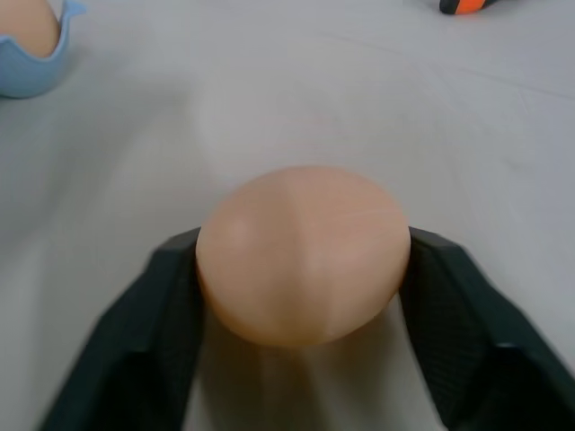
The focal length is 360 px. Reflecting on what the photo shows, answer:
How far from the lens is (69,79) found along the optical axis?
168 mm

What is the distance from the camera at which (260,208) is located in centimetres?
7.8

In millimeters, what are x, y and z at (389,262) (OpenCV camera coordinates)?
(23, 10, 77)

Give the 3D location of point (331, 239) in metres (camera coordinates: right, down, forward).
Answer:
(0.010, 0.005, 0.073)

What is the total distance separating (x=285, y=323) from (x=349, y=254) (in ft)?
0.063

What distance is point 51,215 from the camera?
12.1 cm

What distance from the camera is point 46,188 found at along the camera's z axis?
12.8 centimetres

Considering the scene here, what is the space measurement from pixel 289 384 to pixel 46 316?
7.1cm

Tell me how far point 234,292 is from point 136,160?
91 millimetres

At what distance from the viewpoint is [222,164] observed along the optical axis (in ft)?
0.457

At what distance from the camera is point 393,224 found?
81 mm

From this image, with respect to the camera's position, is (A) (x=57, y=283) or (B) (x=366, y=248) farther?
(A) (x=57, y=283)

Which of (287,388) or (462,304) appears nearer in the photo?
(462,304)

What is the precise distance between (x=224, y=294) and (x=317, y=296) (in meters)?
0.019

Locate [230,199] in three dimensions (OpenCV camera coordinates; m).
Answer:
(-0.013, -0.004, 0.086)

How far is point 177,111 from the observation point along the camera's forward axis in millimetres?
157

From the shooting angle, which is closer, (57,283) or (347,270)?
(347,270)

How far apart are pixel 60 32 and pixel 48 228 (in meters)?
0.094

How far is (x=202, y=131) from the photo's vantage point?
15.0cm

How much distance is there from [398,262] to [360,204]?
0.015m

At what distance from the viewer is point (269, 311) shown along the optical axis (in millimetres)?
71
